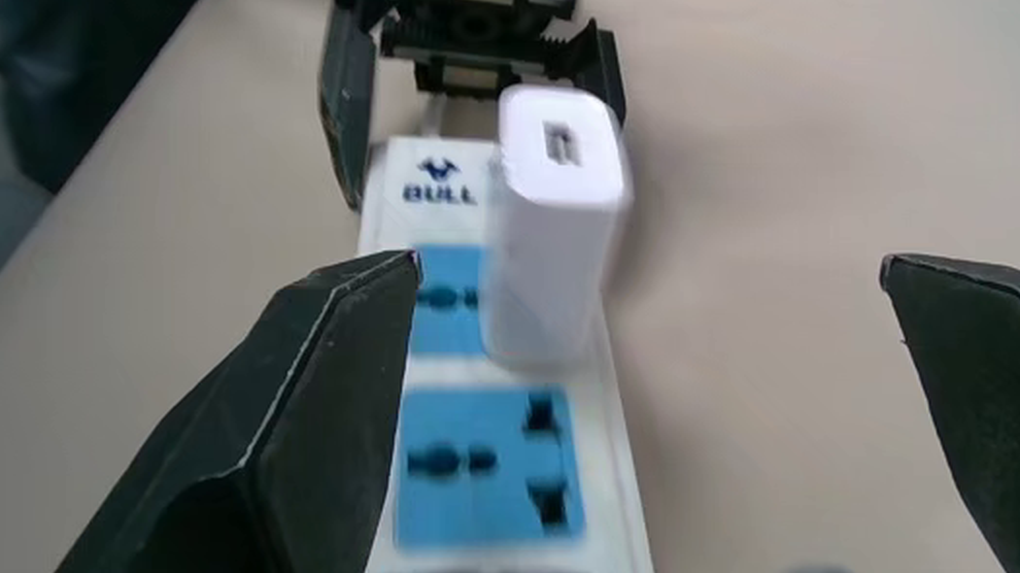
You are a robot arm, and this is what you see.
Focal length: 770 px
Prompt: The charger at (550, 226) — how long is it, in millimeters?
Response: 60

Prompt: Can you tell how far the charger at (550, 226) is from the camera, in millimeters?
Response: 145

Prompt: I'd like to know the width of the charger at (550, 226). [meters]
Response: 0.027

